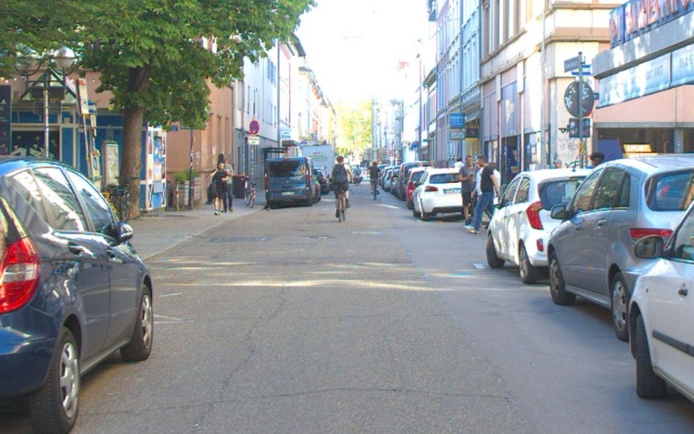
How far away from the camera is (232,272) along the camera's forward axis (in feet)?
55.0

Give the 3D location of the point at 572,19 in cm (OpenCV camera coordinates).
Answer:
(653, -544, 3219)

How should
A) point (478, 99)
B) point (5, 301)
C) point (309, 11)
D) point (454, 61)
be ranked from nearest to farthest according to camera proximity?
point (5, 301)
point (309, 11)
point (478, 99)
point (454, 61)

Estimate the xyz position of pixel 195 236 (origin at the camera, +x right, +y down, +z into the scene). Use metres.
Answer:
(-3.42, 0.42, 25.73)

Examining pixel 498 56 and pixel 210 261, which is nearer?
pixel 210 261

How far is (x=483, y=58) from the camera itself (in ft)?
165

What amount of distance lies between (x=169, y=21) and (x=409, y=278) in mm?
14156

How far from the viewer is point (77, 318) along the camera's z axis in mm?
6955

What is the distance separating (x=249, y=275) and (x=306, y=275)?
82 cm

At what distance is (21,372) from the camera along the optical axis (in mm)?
6154

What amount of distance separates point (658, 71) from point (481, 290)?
4262 millimetres

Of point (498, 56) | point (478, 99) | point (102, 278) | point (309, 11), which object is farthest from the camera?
point (478, 99)

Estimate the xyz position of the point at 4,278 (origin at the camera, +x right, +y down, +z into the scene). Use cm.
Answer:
(-186, 31, 622)

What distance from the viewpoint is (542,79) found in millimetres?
32567

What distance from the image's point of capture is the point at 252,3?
88.8 ft

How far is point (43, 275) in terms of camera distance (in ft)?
20.8

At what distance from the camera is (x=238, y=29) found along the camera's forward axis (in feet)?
99.7

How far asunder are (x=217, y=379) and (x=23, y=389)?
7.37 ft

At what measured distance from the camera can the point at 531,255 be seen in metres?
14.9

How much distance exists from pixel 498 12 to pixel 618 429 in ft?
134

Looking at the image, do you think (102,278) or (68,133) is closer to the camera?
(102,278)

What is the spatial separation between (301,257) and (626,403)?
11.9m
